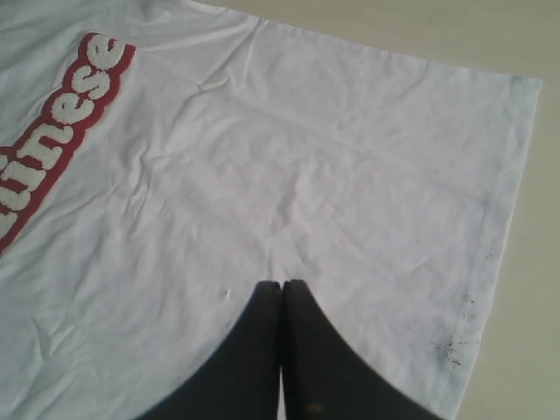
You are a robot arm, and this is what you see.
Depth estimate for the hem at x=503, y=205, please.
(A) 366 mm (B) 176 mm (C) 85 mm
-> A
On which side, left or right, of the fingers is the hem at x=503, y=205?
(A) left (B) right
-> B
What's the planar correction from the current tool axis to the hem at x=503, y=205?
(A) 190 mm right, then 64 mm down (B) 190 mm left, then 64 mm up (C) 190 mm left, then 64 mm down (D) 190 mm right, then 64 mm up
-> A
